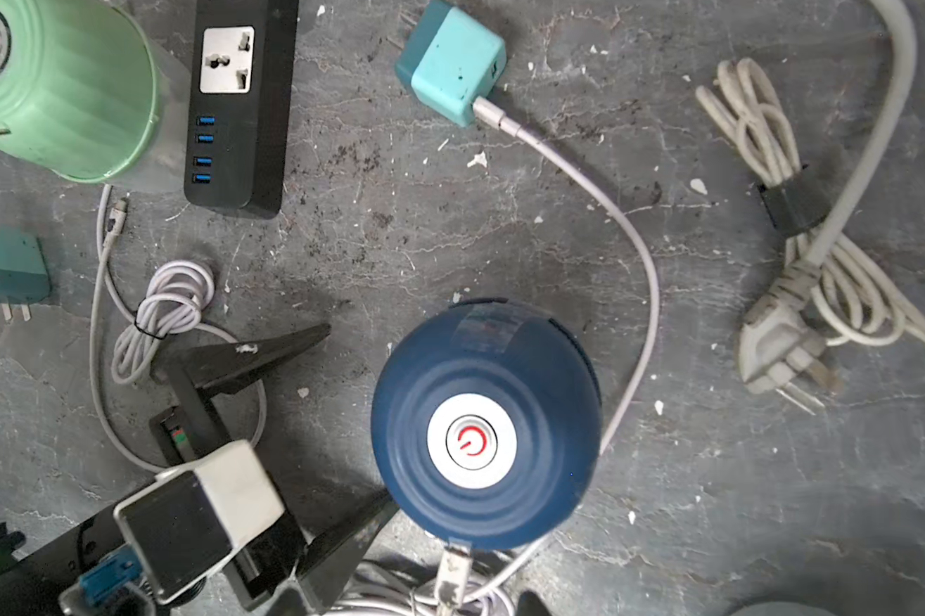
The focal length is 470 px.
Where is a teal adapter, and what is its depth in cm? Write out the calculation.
Pixel: (450, 64)
Edge pixels: (408, 37), (493, 87)
Size in pixels = sqrt((493 - 408)**2 + (87 - 37)**2) = 99 px
Real size ~ 5.0 cm
Distance from the camera = focal length * real size / size in pixels = 470 * 5.0 / 99 = 23.7 cm
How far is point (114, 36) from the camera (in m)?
0.233
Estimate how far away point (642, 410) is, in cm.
24.7
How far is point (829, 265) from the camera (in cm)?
20.8
